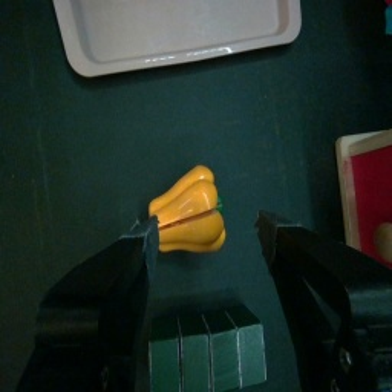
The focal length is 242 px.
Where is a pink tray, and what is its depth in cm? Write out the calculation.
Position in the image: (176, 31)
Edge pixels: (61, 38), (296, 38)
Size in pixels = 296 - 61 = 235 px
True size: about 22.9 cm
Depth = focal length * true size / size in pixels = 242 * 22.9 / 235 = 23.6 cm
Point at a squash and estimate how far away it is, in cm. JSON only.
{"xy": [190, 210], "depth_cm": 19.5}
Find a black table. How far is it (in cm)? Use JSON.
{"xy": [92, 169], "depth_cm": 21.3}
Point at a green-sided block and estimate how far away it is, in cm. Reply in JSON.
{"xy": [207, 355], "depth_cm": 18.8}
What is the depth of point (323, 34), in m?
0.267
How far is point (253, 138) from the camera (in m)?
0.241
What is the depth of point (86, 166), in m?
0.212
